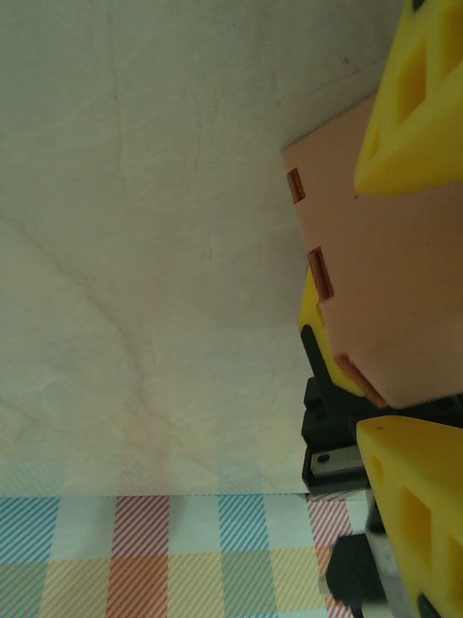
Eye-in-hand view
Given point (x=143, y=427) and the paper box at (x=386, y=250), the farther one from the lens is point (x=143, y=427).
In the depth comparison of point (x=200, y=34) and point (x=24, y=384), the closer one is point (x=200, y=34).
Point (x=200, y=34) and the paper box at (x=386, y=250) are 9.4 cm apart.
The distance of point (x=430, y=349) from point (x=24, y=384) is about 29.1 cm.
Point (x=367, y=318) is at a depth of 10.1 cm.
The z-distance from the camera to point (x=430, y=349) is 9.8 cm.
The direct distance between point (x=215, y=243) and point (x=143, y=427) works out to 24.5 cm.
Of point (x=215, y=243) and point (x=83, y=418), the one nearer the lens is point (x=215, y=243).
